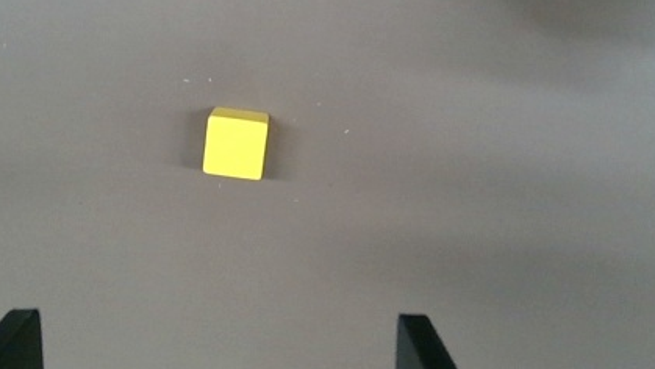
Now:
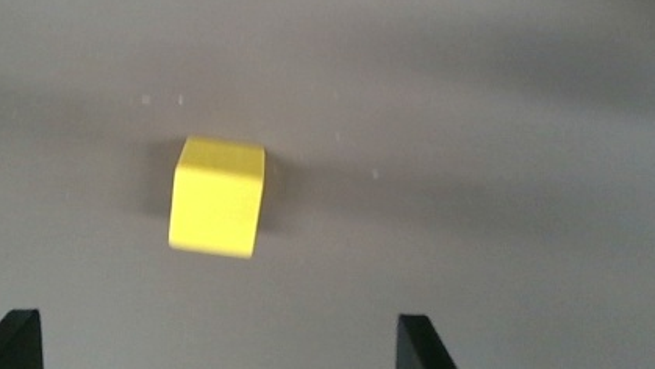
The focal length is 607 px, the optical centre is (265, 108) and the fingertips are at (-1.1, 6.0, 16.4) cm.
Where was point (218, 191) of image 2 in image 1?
[237, 132]
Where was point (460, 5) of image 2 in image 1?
[399, 11]
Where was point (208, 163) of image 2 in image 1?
[231, 116]
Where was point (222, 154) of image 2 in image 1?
[240, 113]
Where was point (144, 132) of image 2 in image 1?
[183, 104]
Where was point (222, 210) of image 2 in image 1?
[240, 145]
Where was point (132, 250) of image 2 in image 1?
[173, 194]
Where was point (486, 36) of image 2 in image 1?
[420, 32]
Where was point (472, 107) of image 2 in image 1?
[415, 81]
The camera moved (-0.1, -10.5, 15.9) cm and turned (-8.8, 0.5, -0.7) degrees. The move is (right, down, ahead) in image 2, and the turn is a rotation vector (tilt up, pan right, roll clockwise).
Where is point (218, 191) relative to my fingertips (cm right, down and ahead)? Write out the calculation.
Match in image 1: (237, 132)
Lens distortion: small
With the camera's turn undone = (237, 132) rotated by (8.8, -0.5, 0.7) degrees = (232, 38)
Parallax in y = 38 - 191 = -153 px
Pixels from centre = 38 - 108 = -70 px
Depth = (focal length * move down - pixels from centre * move ahead) / parallax = (607 * (-10.5) - (-70) * 15.9) / (-153) = (-6373.5 - (-1113)) / (-153) = -5260.5 / (-153) = 34.4 cm
Right of the camera = (x - centre x) * depth / focal length = (218 - 265) * 34.4 / 607 = -2.7 cm
Down from the camera = (y - centre y) * depth / focal length = (191 - 108) * 34.4 / 607 = 4.7 cm
From the fingertips = (right, down, depth) - fingertips = (-2.7, 4.7, 34.4) - (-1.1, 6.0, 16.4) = (-1.6, -1.3, 18.0) cm
Is that point where the fingertips would close? no
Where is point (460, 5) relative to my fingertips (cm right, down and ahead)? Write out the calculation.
Match in image 1: (399, 11)
Lens distortion: small
With the camera's turn undone = (399, 11) rotated by (8.8, -0.5, 0.7) degrees = (400, -86)
Parallax in y = -86 - 5 = -91 px
Pixels from centre = -86 - 108 = -194 px
Depth = (focal length * move down - pixels from centre * move ahead) / parallax = (607 * (-10.5) - (-194) * 15.9) / (-91) = (-6373.5 - (-3084.6)) / (-91) = -3288.9 / (-91) = 36.1 cm
Right of the camera = (x - centre x) * depth / focal length = (460 - 265) * 36.1 / 607 = 11.6 cm
Down from the camera = (y - centre y) * depth / focal length = (5 - 108) * 36.1 / 607 = -6.1 cm
From the fingertips = (right, down, depth) - fingertips = (11.6, -6.1, 36.1) - (-1.1, 6.0, 16.4) = (12.7, -12.1, 19.7) cm
Is that point where the fingertips would close? no
